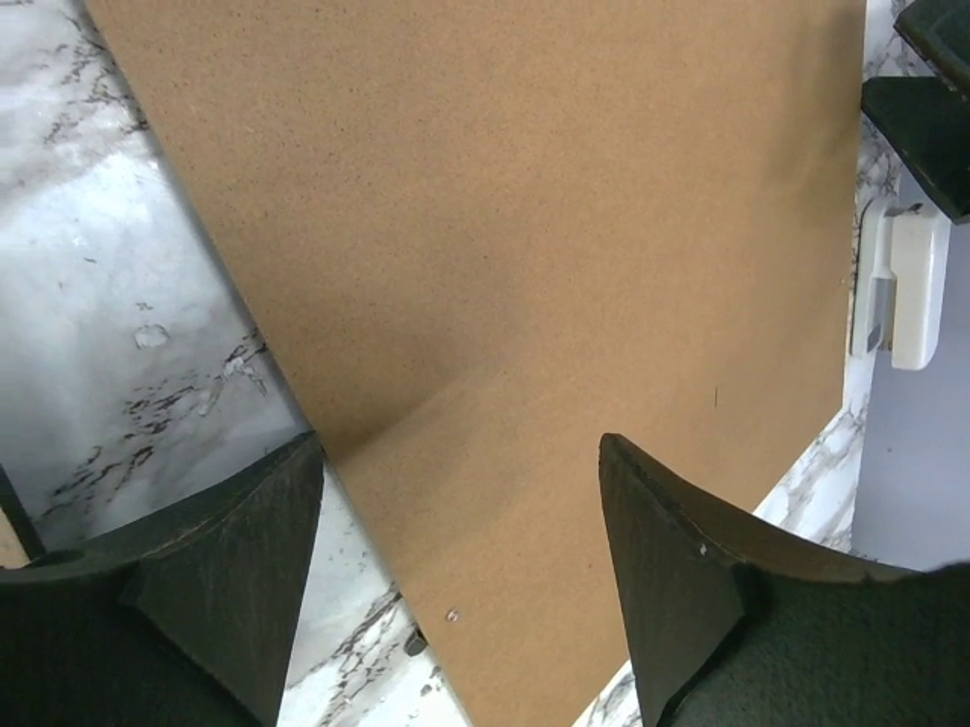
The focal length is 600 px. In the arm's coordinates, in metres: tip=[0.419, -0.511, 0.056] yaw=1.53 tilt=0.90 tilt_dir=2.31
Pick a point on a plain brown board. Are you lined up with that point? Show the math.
Plain brown board: at (517, 230)
Where the gripper would land if lowered straight down: (404, 417)
Offset right in the image: about 0.040 m
Offset up in the image: about 0.050 m
Image right, in the arm's axes = (cos(yaw), sin(yaw)) = (cos(1.53), sin(1.53)) = (0.041, 0.999)
Image up, in the arm's axes = (-sin(yaw), cos(yaw)) = (-0.999, 0.041)
Move = offset right * image right + offset up * image up = 0.040 * (0.041, 0.999) + 0.050 * (-0.999, 0.041) = (-0.048, 0.042) m
Goal = tip + move = (0.419, -0.511) + (-0.048, 0.042) = (0.371, -0.469) m
Distance to move = sqrt((-0.048)^2 + 0.042^2) = 0.064 m
Lined up (within 0.02 m)? 0.064 >= 0.02, so no
